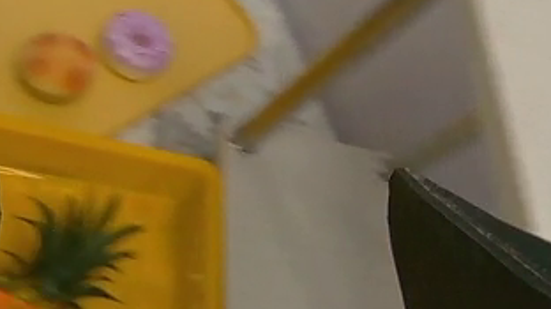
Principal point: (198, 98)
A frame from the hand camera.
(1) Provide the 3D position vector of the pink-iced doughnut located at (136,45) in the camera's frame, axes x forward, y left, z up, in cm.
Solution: (64.5, 5.7, 4.9)
